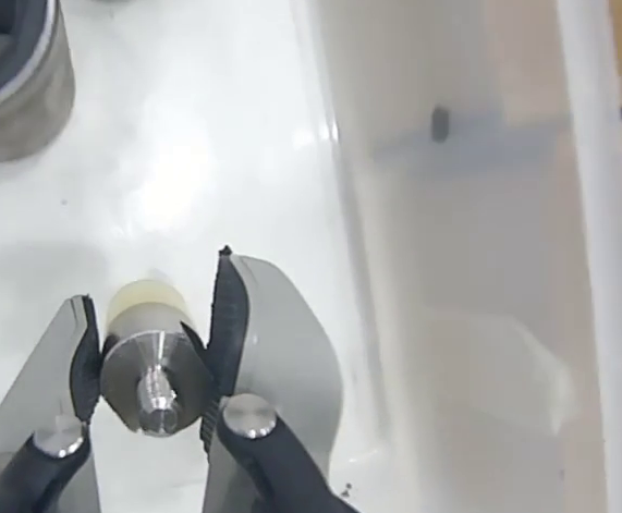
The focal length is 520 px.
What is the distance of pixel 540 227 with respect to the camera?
0.134 metres

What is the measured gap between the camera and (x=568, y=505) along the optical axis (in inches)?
5.62

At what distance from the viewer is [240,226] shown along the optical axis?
0.635ft

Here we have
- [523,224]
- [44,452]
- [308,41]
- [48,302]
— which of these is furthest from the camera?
[308,41]

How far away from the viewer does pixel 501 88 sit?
0.443 feet

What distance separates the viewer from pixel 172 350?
4.08 inches

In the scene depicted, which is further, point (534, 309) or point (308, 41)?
point (308, 41)

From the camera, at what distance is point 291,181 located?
0.199 meters

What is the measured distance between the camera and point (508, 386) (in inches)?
6.09

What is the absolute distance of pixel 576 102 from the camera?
11.9cm

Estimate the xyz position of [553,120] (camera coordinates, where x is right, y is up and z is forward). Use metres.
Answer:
(0.049, 0.028, 0.124)

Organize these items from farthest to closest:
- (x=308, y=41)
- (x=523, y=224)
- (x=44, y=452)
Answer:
(x=308, y=41), (x=523, y=224), (x=44, y=452)

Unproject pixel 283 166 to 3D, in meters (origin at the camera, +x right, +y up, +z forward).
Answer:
(-0.011, 0.033, 0.198)

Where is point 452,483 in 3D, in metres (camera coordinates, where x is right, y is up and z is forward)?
(0.049, -0.079, 0.192)

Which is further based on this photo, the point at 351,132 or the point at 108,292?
the point at 351,132

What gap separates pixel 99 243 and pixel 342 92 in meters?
0.103

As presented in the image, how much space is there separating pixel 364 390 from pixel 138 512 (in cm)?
10.1

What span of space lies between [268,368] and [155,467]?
0.117m

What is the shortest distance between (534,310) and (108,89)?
5.77 inches

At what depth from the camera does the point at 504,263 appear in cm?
14.7

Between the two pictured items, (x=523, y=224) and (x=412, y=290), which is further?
(x=412, y=290)

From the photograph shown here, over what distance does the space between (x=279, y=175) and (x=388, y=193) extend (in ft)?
0.128

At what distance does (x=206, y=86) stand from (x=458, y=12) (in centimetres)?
8.5
